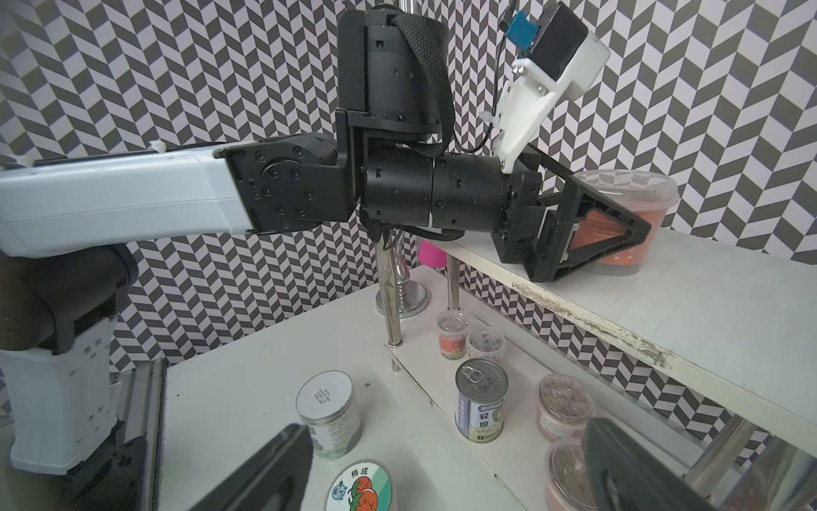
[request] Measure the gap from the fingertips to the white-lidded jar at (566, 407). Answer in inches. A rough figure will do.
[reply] 14 inches
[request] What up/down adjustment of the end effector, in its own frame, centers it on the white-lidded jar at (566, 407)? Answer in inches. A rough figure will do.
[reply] 9 inches down
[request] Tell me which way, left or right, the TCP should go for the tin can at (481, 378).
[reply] right
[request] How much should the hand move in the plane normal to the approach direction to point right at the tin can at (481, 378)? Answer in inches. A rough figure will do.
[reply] 3 inches right, 9 inches down
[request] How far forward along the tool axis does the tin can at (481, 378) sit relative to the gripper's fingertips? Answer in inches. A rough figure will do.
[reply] 9 inches
